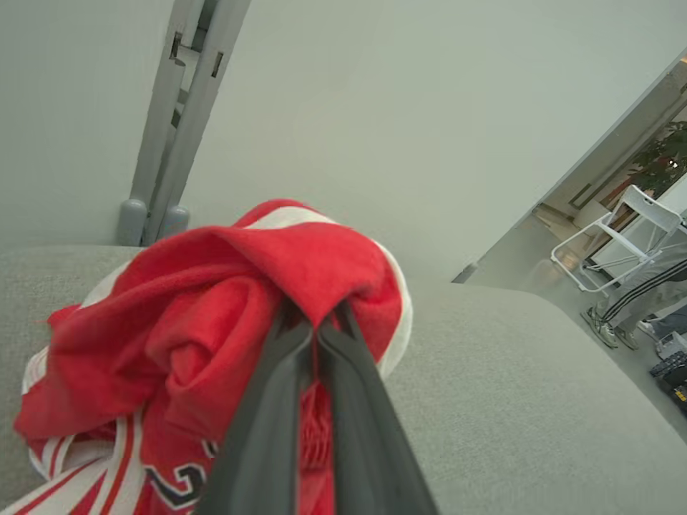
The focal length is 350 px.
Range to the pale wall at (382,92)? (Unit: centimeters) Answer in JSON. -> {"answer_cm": 59.6}
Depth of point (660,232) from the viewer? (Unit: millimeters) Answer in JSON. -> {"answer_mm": 2611}
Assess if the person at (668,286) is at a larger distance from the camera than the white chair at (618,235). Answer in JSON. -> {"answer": false}
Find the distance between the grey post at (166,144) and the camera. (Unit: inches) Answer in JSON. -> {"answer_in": 20.1}
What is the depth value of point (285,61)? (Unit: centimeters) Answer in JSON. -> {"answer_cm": 49.3}
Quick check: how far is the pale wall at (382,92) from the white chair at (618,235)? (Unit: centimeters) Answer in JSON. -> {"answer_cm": 299.7}
